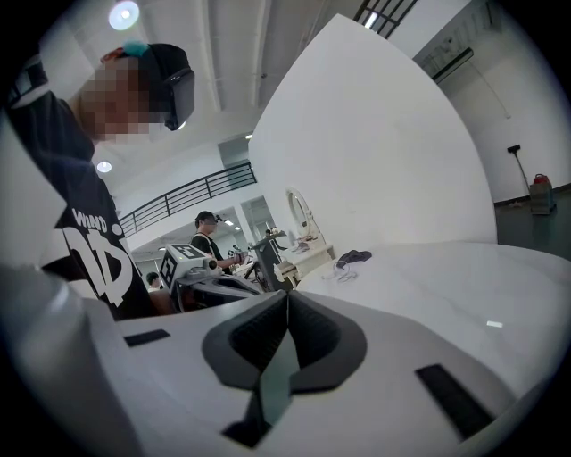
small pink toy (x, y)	No small pink toy visible
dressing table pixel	<312, 254>
